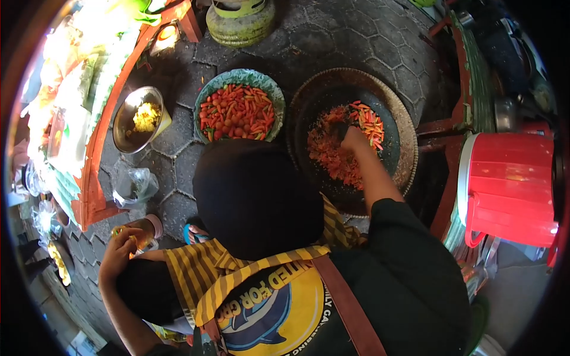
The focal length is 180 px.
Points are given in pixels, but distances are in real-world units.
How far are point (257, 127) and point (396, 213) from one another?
1.541ft

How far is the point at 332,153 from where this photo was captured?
594 mm

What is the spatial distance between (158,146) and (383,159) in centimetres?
86.8

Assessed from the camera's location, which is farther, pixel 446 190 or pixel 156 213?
pixel 156 213

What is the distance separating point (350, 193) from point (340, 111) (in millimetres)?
289

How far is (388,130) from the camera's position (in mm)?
597

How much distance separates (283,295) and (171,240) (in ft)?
2.089

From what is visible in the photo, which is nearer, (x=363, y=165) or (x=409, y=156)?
(x=363, y=165)

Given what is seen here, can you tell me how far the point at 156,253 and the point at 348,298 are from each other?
38.9cm

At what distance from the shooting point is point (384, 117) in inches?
22.60

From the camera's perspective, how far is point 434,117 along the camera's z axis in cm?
72.9

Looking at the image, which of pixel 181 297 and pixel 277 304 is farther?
pixel 181 297

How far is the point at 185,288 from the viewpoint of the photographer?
27.4 cm

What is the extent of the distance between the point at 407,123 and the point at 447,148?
0.221 metres

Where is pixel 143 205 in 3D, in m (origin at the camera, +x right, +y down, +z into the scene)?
(-0.592, 0.105, 0.567)

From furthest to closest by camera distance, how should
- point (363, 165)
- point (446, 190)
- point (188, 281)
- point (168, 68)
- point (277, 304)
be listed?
point (168, 68) > point (446, 190) > point (363, 165) > point (188, 281) > point (277, 304)

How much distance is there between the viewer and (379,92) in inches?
25.75

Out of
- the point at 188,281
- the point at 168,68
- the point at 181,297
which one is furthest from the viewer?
the point at 168,68

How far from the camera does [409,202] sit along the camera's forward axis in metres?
0.812

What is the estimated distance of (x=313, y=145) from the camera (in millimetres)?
576

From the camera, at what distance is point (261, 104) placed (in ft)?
1.916

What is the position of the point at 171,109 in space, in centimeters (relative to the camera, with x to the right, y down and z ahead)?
(-44.8, -27.4, 56.2)

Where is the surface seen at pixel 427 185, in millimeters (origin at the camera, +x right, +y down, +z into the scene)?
(738, 28, 754)
